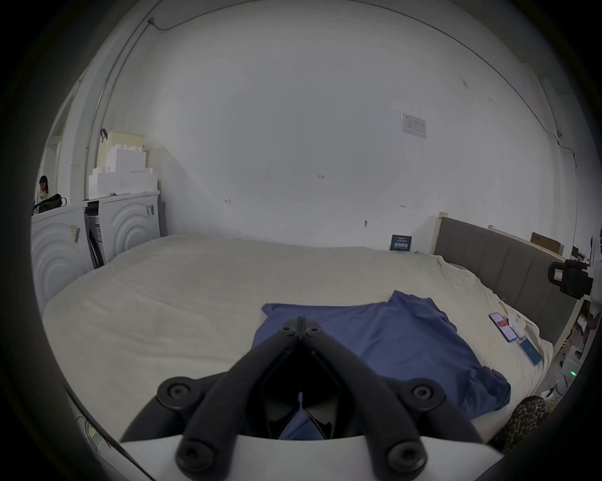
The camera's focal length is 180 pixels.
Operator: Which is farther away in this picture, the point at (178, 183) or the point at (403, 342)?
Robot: The point at (178, 183) is farther.
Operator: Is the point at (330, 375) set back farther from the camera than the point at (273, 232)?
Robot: no
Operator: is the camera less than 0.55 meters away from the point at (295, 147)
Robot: no
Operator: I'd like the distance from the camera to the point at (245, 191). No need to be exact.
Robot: Estimated at 1.16 meters.
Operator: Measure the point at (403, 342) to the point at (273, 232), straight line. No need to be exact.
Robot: approx 1.02 meters
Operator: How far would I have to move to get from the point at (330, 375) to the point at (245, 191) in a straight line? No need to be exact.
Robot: roughly 1.23 meters
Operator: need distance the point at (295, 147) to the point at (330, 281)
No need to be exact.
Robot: Around 0.88 meters, point to point.
